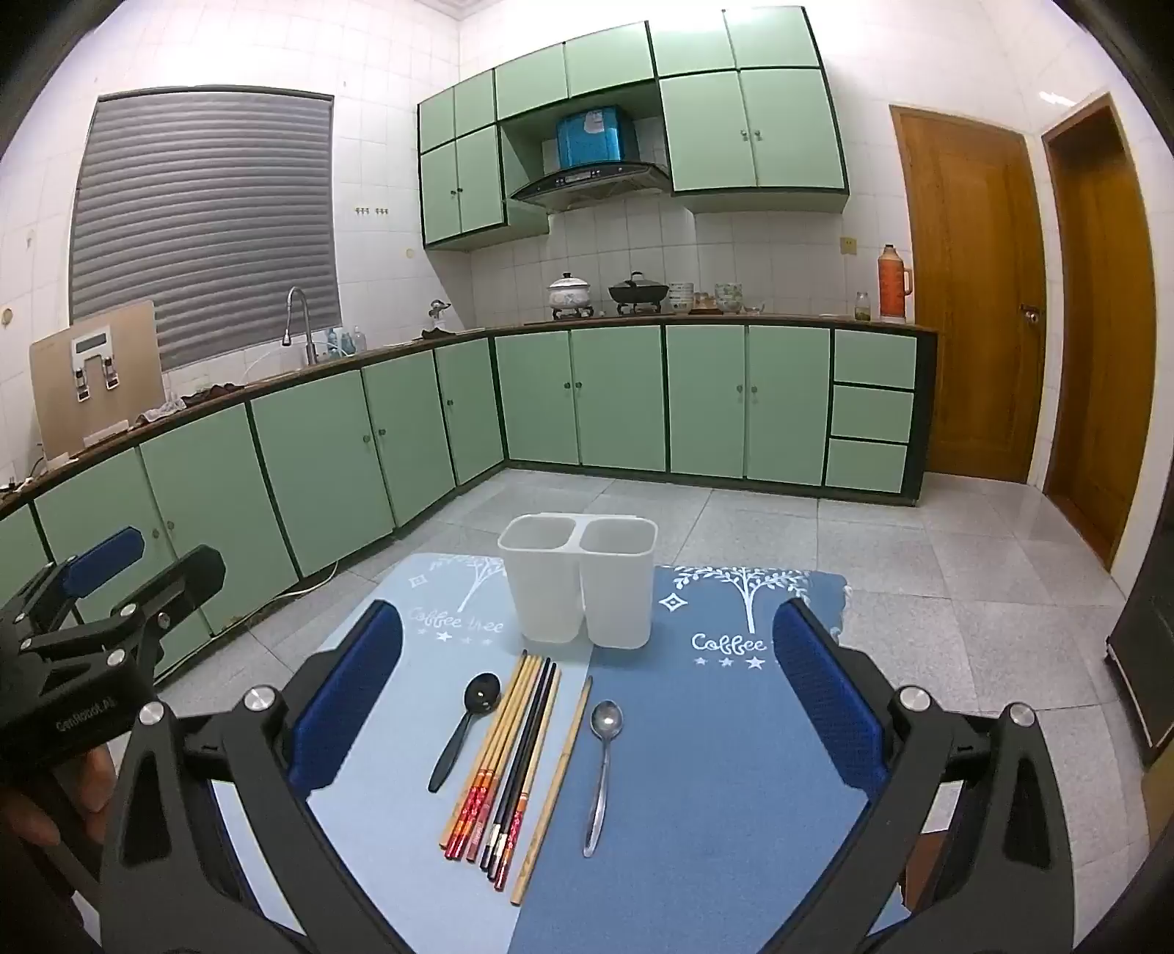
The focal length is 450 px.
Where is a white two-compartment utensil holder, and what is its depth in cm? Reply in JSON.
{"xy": [572, 568], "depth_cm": 41.9}
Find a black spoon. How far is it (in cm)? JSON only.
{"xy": [483, 690], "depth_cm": 38.6}
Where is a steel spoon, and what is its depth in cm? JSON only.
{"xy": [605, 717], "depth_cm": 35.9}
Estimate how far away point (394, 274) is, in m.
2.219
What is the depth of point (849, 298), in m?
1.873
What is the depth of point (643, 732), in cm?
34.2
